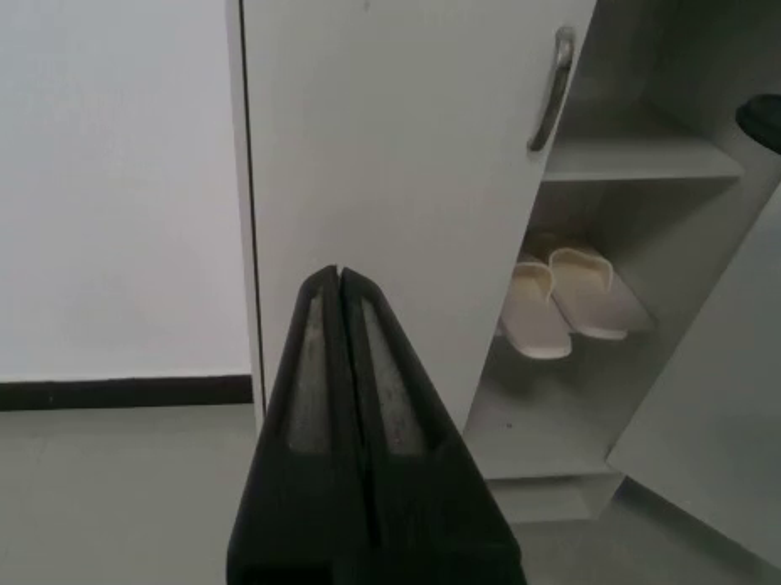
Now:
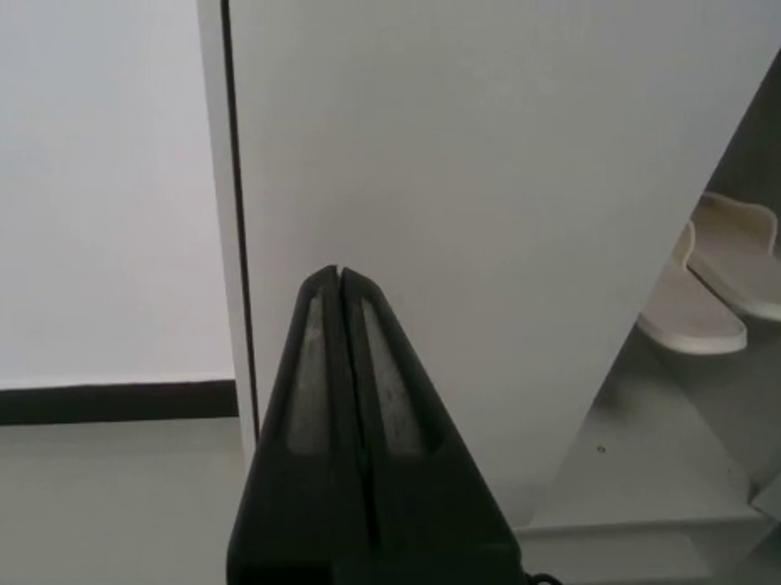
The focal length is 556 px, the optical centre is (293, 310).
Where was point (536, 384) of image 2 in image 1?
[441, 377]
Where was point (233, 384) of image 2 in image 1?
[246, 375]
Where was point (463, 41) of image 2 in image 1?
[379, 206]
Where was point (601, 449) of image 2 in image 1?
[508, 424]
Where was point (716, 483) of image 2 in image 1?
[584, 447]
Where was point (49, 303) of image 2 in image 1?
[111, 317]
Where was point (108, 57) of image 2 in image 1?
[167, 155]
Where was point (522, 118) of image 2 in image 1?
[413, 238]
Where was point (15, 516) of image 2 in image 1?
[84, 475]
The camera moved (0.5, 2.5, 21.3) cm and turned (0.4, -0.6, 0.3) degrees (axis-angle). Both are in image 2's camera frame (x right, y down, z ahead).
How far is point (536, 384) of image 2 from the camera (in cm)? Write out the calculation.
Same point in image 1: (441, 377)
Lens distortion: small
Corrected for the turn = (441, 377) rotated by (-0.4, 0.6, -0.3) degrees = (448, 380)
Disparity in x = 448 - 536 = -88 px
Pixels from centre = 448 - 293 = 155 px
Depth = (focal length * move right - pixels from centre * move ahead) / disparity = (556 * 0.5 - 155 * 21.3) / (-88) = (278 - 3301.5) / (-88) = -3023.5 / (-88) = 34.4 cm
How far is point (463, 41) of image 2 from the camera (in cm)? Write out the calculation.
Same point in image 1: (379, 206)
Lens distortion: small
Corrected for the turn = (379, 206) rotated by (-0.4, 0.6, -0.3) degrees = (384, 209)
Disparity in y = 209 - 41 = 168 px
Pixels from centre = 209 - 310 = -101 px
Depth = (focal length * move down - pixels from centre * move ahead) / disparity = (556 * 2.5 - (-101) * 21.3) / 168 = (1390 - (-2151.3)) / 168 = 3541.3 / 168 = 21.1 cm
